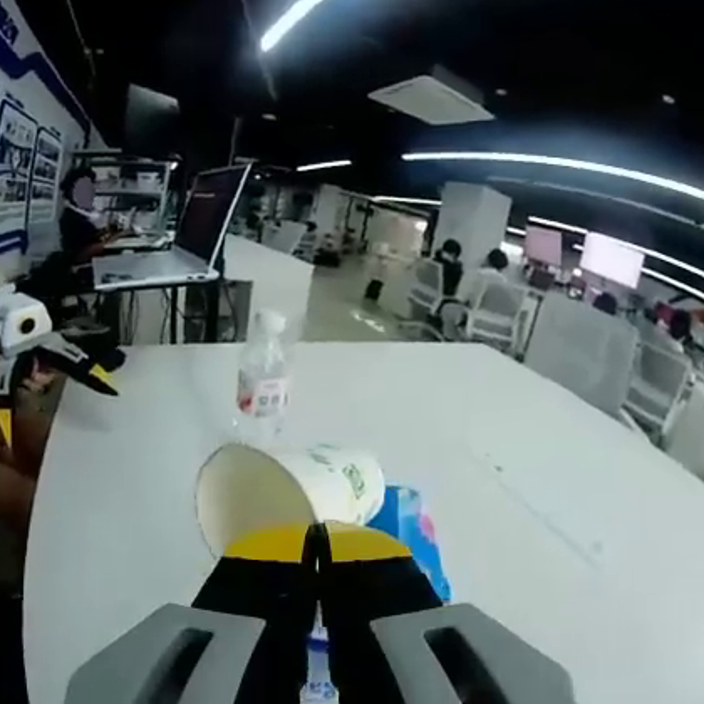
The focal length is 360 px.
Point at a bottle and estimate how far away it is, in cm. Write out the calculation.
Position in the image: (265, 367)
Edges: (238, 376), (288, 380)
Apparent size = sqrt((288 - 238)**2 + (380 - 376)**2) = 50 px
Physical size ~ 5.6 cm
Depth = focal length * physical size / apparent size = 360 * 5.6 / 50 = 40.3 cm
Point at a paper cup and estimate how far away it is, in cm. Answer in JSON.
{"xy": [250, 488], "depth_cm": 13.4}
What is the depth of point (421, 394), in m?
0.683
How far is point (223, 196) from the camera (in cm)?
70.8
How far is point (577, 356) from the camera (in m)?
1.178
